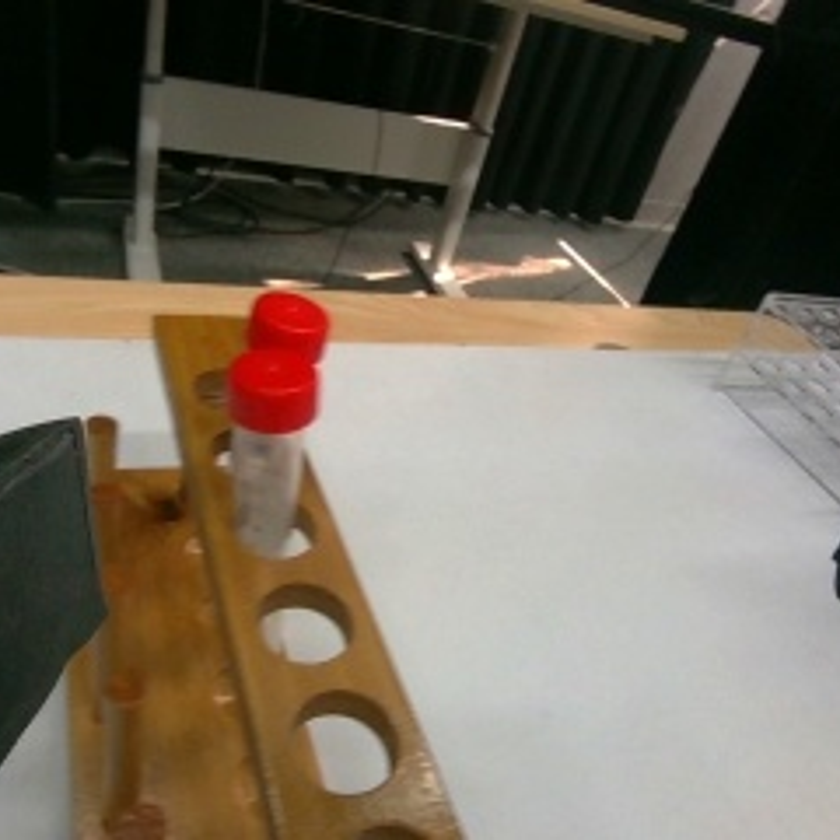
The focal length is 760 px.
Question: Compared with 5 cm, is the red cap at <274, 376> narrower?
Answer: yes

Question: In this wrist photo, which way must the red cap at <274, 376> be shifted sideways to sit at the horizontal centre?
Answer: right

